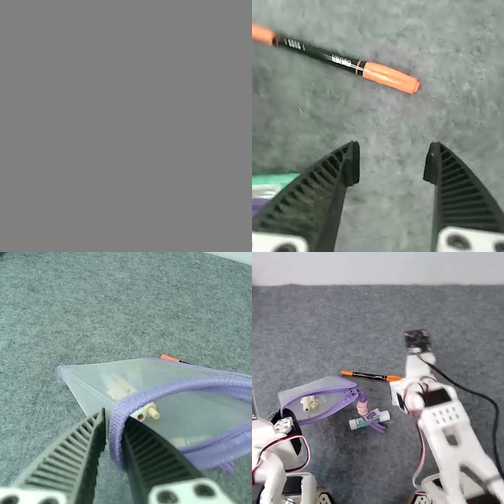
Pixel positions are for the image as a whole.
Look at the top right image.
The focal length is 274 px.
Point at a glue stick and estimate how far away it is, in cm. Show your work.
Location: (256, 186)
Opposite edges: (256, 175), (258, 198)
Size in the image = sqrt((258 - 256)^2 + (198 - 175)^2) = 23 px
Physical size: about 1.5 cm
Depth = focal length * physical size / size in the image = 274 * 1.5 / 23 = 17.9 cm
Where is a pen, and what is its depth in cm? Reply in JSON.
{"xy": [331, 57], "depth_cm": 20.7}
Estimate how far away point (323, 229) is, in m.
0.081
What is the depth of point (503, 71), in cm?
20.1
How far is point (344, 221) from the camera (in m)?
0.191
